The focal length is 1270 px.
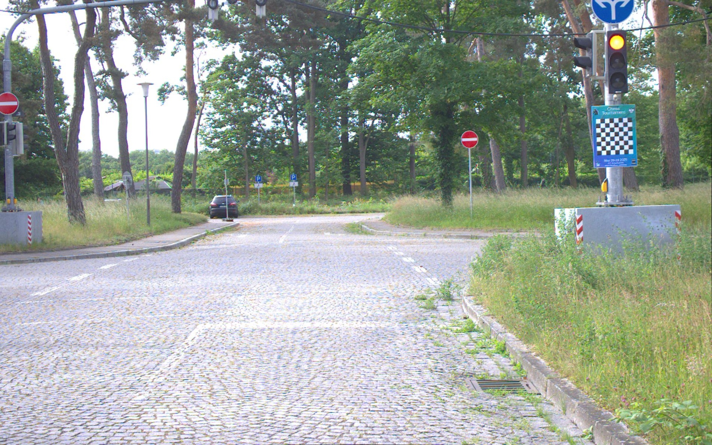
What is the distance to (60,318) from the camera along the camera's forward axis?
1574 cm

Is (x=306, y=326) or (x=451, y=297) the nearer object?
(x=306, y=326)

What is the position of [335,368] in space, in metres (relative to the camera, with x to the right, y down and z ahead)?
(-0.15, 1.26, 10.73)

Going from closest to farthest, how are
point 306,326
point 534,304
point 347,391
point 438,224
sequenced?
point 347,391 → point 534,304 → point 306,326 → point 438,224

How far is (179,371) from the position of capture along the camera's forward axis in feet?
34.6

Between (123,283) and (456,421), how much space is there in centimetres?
1348

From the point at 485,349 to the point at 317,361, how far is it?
204cm

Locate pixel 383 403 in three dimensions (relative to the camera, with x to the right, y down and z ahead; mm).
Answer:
(213, 1294, 8911)

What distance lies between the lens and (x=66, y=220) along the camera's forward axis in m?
43.8

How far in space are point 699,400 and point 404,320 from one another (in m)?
7.20

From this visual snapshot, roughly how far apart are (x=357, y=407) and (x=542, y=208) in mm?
32539

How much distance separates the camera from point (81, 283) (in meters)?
21.2

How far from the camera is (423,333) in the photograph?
13.5 metres

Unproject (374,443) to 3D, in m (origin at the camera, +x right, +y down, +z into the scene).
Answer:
(0.13, 1.35, 7.66)

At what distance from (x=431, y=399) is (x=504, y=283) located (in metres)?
6.13

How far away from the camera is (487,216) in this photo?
141 feet

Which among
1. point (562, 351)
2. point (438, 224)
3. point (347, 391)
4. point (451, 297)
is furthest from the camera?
point (438, 224)

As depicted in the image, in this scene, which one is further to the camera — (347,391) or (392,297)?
(392,297)

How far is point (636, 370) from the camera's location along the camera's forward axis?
8860 mm

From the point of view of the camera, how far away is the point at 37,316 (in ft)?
52.9

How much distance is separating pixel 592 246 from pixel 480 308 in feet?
5.82

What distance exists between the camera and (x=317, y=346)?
40.2 feet

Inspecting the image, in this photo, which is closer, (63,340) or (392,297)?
(63,340)
